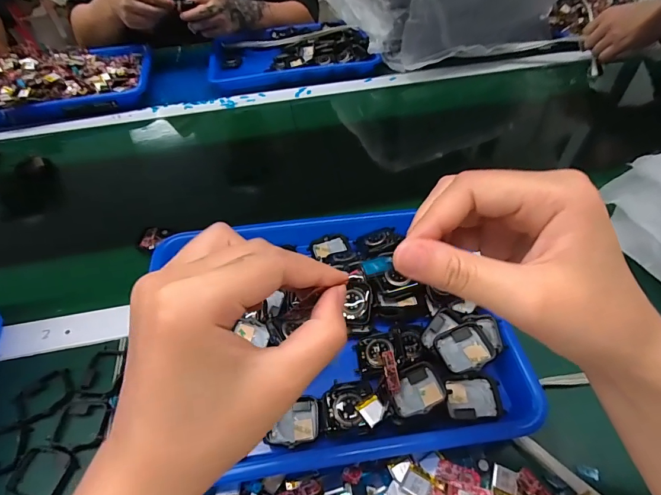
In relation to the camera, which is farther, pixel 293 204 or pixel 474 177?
pixel 293 204

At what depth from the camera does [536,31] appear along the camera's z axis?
28.29 inches

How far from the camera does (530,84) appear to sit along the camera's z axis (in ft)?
2.53

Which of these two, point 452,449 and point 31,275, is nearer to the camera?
point 452,449

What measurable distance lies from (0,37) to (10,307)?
775mm

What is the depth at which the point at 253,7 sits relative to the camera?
0.79m

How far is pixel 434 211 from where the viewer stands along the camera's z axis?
0.17 meters

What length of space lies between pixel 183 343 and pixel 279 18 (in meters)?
0.88

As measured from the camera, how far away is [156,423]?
0.13 m

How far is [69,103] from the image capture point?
67.0 cm

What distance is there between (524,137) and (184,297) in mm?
1448

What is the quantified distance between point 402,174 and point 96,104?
1023 millimetres

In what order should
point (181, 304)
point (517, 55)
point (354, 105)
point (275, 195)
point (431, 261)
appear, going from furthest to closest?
1. point (275, 195)
2. point (354, 105)
3. point (517, 55)
4. point (431, 261)
5. point (181, 304)

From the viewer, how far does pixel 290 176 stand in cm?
116.5

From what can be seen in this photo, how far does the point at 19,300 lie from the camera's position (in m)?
1.20

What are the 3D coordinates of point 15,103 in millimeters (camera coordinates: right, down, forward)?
(-530, -242, 646)

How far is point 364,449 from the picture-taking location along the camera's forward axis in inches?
11.74

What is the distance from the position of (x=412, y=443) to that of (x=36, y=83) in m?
0.81

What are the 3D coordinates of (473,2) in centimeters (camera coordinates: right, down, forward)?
(24.1, -41.5, 64.9)

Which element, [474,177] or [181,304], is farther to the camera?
[474,177]

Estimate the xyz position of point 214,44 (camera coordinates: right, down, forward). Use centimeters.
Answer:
(-24.9, -43.9, 82.6)

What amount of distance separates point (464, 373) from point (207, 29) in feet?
2.49

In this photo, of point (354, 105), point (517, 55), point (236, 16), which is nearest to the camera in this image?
point (517, 55)
